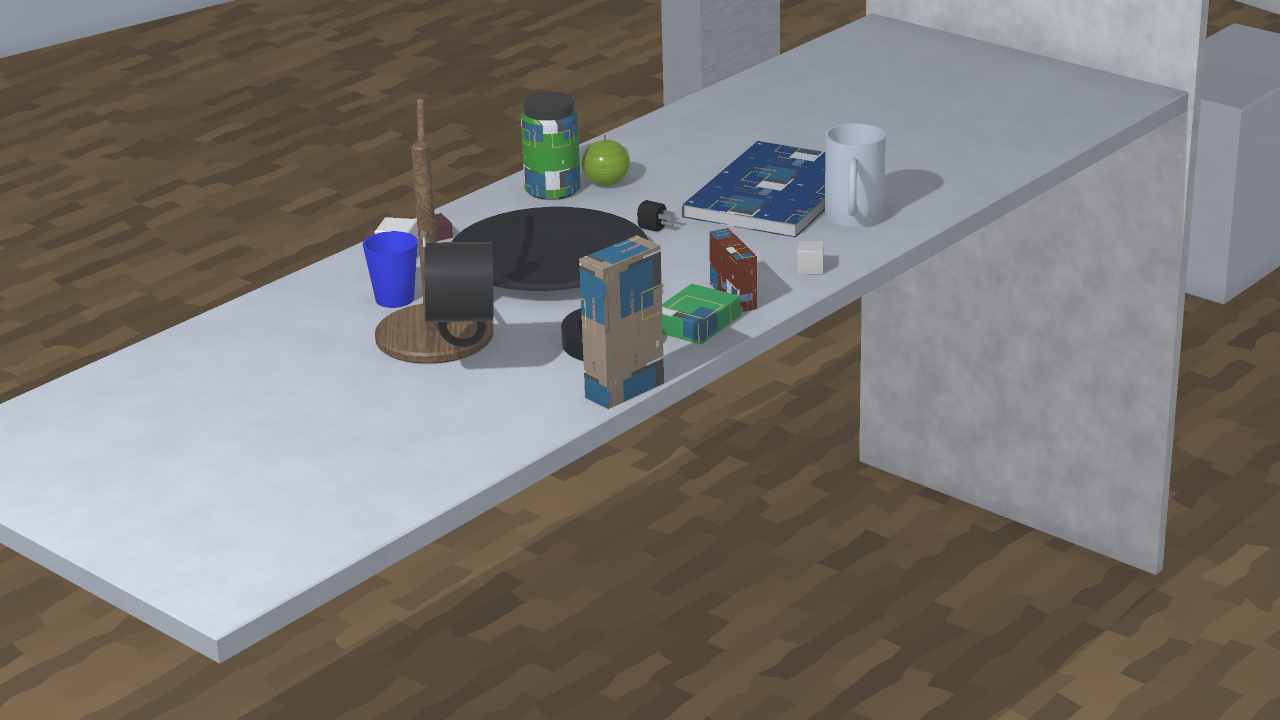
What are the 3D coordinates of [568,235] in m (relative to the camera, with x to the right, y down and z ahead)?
(-0.091, -0.159, 3.149)

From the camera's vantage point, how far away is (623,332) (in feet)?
8.91

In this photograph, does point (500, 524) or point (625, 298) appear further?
point (500, 524)

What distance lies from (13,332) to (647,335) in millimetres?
2390

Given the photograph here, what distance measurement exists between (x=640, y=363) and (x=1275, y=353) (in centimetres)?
216.7

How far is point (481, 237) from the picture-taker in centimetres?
312.9

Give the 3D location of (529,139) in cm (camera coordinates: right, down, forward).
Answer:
(-14.4, -28.8, 322.8)

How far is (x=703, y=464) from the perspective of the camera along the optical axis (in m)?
4.26

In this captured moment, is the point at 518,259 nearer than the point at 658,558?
Yes

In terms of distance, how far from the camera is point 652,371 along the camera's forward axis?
2.77 m

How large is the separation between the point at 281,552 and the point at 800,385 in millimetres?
2130

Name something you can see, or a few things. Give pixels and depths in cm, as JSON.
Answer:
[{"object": "box", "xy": [733, 267], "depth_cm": 293.1}]

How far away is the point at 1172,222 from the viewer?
3645 mm

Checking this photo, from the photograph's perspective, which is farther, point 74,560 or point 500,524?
point 500,524

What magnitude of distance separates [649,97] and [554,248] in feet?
9.01

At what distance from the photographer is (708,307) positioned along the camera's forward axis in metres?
2.90

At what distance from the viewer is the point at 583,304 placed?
8.890 feet

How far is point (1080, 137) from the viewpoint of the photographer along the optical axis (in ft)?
11.17
